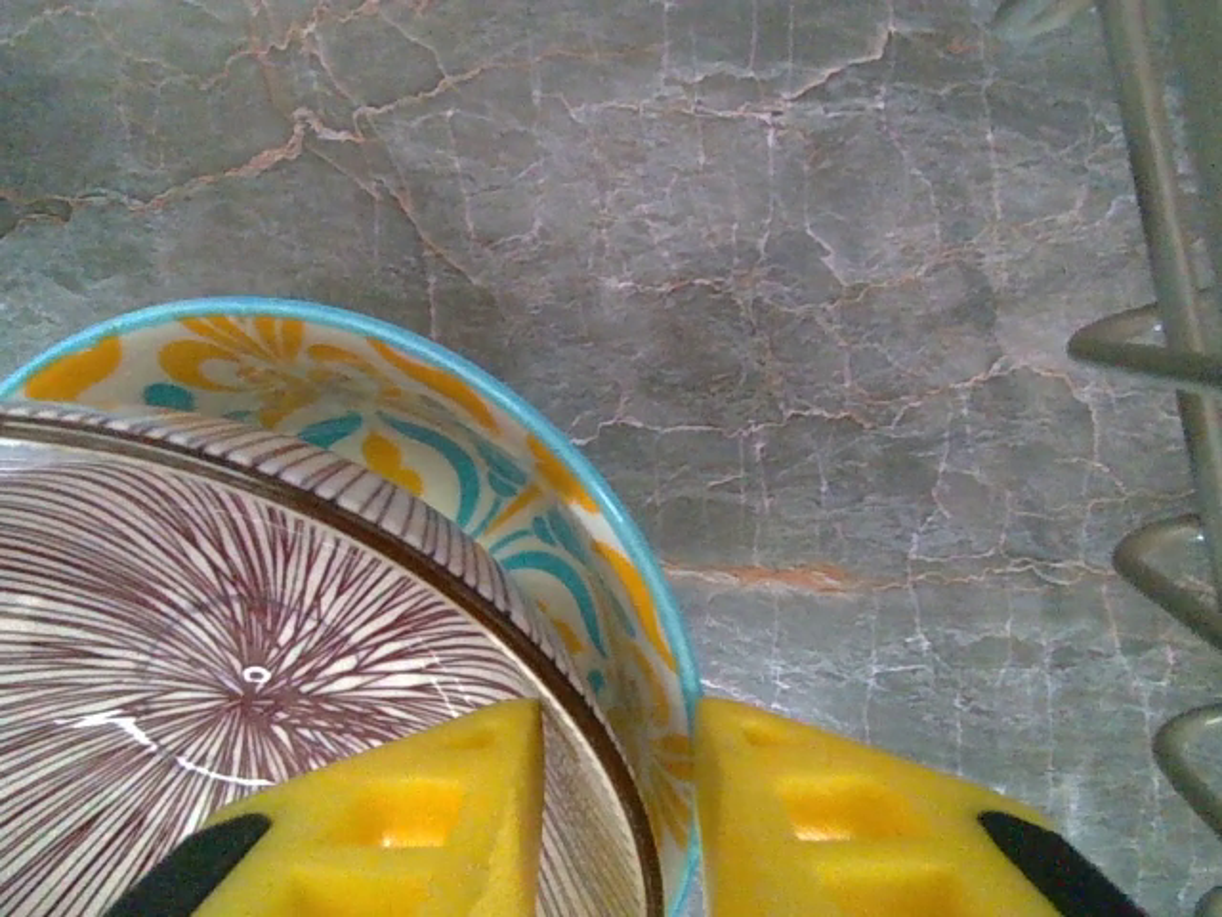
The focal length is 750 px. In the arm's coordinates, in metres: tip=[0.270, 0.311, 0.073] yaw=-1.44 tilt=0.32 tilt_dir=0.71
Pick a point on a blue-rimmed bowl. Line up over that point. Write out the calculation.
Blue-rimmed bowl: pixel (260, 344)
Where the gripper would land: (672, 579)
Gap right in the picture ≈ -0.049 m
Gap up in the picture ≈ 0.047 m
Picture right, in the arm's axes = (cos(yaw), sin(yaw)) = (cos(-1.44), sin(-1.44)) = (0.130, -0.991)
Picture up, in the arm's axes = (-sin(yaw), cos(yaw)) = (0.991, 0.130)
Move = gap right * picture right + gap up * picture up = -0.049 * (0.130, -0.991) + 0.047 * (0.991, 0.130) = (0.040, 0.055) m
Target = tip + move = (0.270, 0.311) + (0.040, 0.055) = (0.310, 0.366) m
Length of the move = sqrt(0.040^2 + 0.055^2) = 0.068 m
Lined up to begin with (within 0.02 m)? 0.068 >= 0.02, so no
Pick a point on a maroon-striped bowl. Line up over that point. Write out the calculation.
Maroon-striped bowl: pixel (235, 612)
Where the gripper would land: (672, 579)
Gap right in the picture ≈ -0.072 m
Gap up in the picture ≈ 0.000 m
Picture right, in the arm's axes = (cos(yaw), sin(yaw)) = (cos(-1.44), sin(-1.44)) = (0.130, -0.991)
Picture up, in the arm's axes = (-sin(yaw), cos(yaw)) = (0.991, 0.130)
Move = gap right * picture right + gap up * picture up = -0.072 * (0.130, -0.991) + 0.000 * (0.991, 0.130) = (-0.009, 0.071) m
Target = tip + move = (0.270, 0.311) + (-0.009, 0.071) = (0.261, 0.382) m
Length of the move = sqrt((-0.009)^2 + 0.071^2) = 0.072 m
Lined up to begin with (within 0.02 m)? 0.072 >= 0.02, so no
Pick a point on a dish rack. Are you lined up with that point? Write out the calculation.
Dish rack: pixel (1180, 316)
Where the gripper would land: (672, 579)
Gap right in the picture ≈ 0.085 m
Gap up in the picture ≈ 0.051 m
Picture right, in the arm's axes = (cos(yaw), sin(yaw)) = (cos(-1.44), sin(-1.44)) = (0.130, -0.991)
Picture up, in the arm's axes = (-sin(yaw), cos(yaw)) = (0.991, 0.130)
Move = gap right * picture right + gap up * picture up = 0.085 * (0.130, -0.991) + 0.051 * (0.991, 0.130) = (0.062, -0.078) m
Target = tip + move = (0.270, 0.311) + (0.062, -0.078) = (0.332, 0.233) m
Length of the move = sqrt(0.062^2 + (-0.078)^2) = 0.100 m
Lined up (within 0.02 m)? 0.100 >= 0.02, so no
